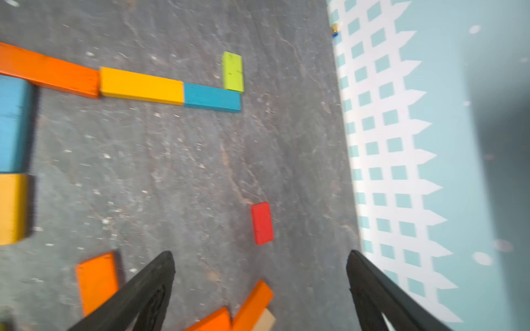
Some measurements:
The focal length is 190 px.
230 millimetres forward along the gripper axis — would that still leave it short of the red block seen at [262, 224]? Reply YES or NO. NO
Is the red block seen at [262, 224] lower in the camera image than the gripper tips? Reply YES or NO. NO
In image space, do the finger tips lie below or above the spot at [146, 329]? Above
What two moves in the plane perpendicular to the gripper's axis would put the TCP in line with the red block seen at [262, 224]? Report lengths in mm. Right: 2 millimetres, then down: 143 millimetres
